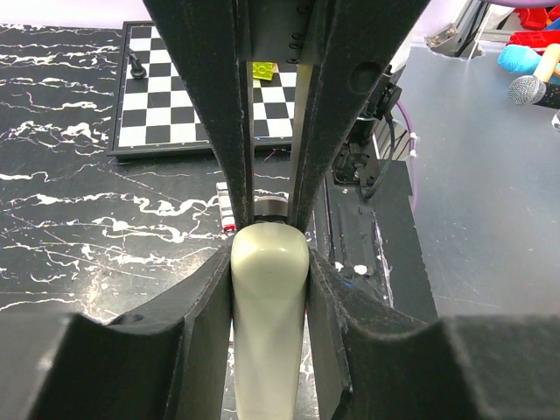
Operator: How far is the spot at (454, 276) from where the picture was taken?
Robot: Close to 17.3 inches.
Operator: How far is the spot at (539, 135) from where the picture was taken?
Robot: Close to 23.0 inches.
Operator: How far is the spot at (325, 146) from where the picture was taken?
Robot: Close to 4.2 inches.
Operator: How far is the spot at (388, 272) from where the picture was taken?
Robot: Close to 17.1 inches.
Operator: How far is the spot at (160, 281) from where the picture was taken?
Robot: Close to 16.0 inches.
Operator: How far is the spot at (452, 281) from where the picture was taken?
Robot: Close to 17.2 inches.
